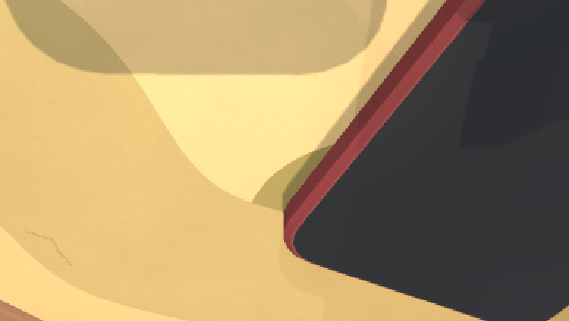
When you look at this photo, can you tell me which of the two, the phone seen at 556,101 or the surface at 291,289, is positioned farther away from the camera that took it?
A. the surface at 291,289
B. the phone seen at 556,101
A

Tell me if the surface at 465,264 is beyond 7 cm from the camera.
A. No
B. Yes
B

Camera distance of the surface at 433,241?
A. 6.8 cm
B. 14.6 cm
B

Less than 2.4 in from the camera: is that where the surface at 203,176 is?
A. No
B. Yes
A

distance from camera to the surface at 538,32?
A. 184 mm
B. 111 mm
B

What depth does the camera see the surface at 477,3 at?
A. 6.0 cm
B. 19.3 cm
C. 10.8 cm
C

